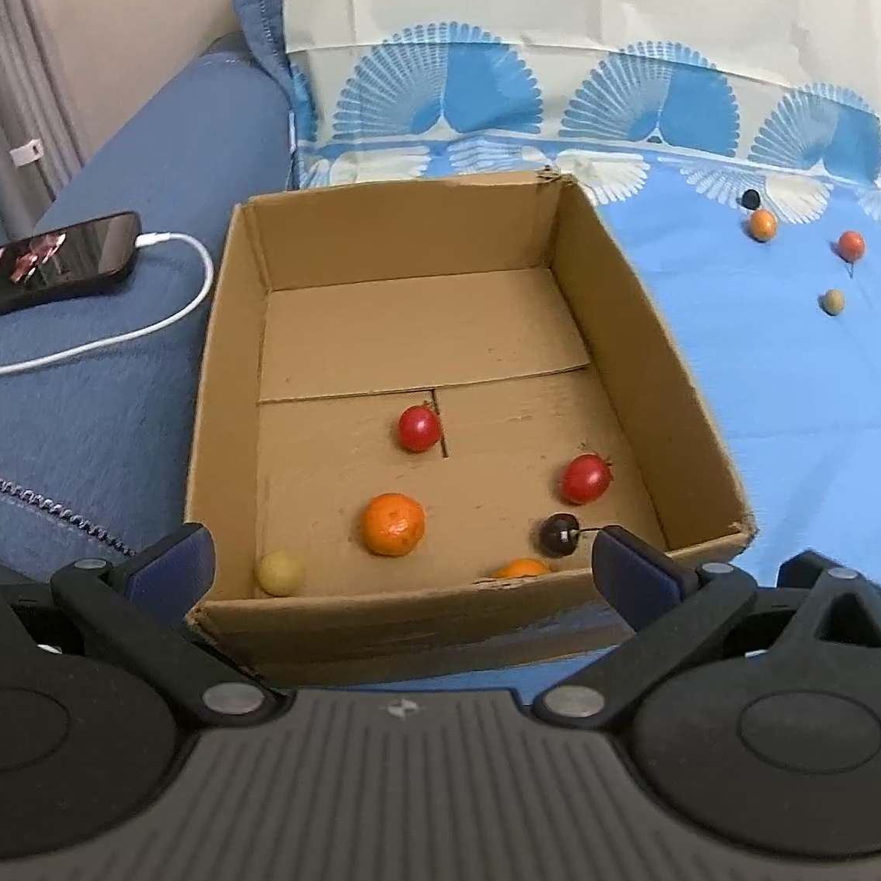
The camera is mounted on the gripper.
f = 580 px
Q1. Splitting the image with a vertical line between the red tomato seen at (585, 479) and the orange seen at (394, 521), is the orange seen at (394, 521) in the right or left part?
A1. left

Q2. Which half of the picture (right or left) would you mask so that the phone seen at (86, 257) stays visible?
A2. right

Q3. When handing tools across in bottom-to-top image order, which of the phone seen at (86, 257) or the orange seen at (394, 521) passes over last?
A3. the phone

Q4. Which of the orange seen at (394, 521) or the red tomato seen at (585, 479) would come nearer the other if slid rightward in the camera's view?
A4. the orange

